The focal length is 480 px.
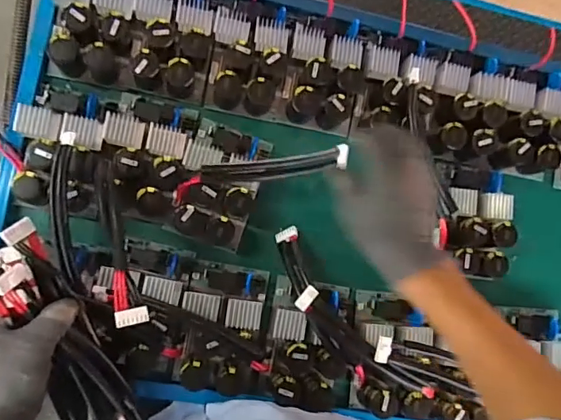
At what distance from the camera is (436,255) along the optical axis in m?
0.444

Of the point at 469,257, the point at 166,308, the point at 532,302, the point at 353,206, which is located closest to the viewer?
the point at 353,206

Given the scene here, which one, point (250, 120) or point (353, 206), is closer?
point (353, 206)

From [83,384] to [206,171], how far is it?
0.272 m

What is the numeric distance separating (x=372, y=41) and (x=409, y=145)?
248mm

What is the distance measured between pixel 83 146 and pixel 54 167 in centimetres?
4.3

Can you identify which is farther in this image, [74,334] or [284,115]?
[284,115]

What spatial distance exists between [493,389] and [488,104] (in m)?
0.394

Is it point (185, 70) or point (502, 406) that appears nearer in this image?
point (502, 406)

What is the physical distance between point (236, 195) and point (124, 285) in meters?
0.183

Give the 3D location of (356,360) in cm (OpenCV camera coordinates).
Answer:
(9.1, 18.2, 57.6)

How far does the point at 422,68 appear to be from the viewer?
63.8cm

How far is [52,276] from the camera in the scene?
47.1cm

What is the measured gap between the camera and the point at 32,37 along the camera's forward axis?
1.975 ft

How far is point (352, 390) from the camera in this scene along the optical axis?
2.047 ft

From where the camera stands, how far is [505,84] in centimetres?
64.6

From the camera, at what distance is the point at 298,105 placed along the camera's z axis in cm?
60.7

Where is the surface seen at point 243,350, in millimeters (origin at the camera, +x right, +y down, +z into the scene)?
(-42, 162, 547)

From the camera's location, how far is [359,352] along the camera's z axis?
57.9 cm

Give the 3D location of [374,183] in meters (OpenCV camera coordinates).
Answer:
(0.091, -0.025, 0.467)

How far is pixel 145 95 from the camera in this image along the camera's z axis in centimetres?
63.1

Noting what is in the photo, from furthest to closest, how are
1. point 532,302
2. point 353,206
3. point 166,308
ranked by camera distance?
point 532,302
point 166,308
point 353,206

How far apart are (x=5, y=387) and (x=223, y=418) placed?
0.720 ft
